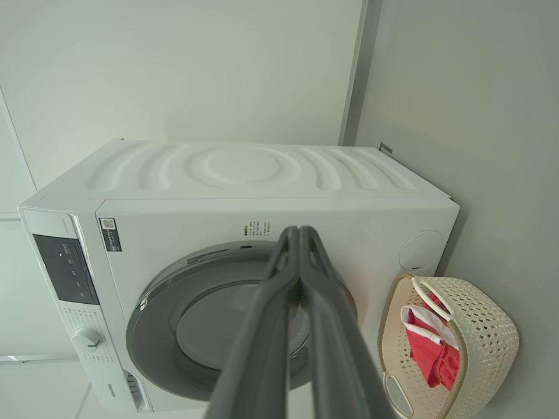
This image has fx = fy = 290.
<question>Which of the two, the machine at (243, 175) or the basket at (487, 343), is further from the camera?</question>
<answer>The machine is deeper.</answer>
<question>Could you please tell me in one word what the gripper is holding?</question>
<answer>Nothing</answer>
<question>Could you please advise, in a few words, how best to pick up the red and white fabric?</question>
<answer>Pinch a loose fold and lift gently.</answer>
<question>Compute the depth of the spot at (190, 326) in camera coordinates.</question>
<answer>62.0 cm or so.</answer>
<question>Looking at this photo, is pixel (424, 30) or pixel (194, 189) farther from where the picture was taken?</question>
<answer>That would be pixel (424, 30).</answer>
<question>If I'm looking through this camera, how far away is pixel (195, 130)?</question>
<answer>Its depth is about 110.0 cm.</answer>
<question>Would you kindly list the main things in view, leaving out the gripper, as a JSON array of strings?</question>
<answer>["white front-loading washing machine", "cream perforated basket", "red and white cloth", "wall", "floor"]</answer>
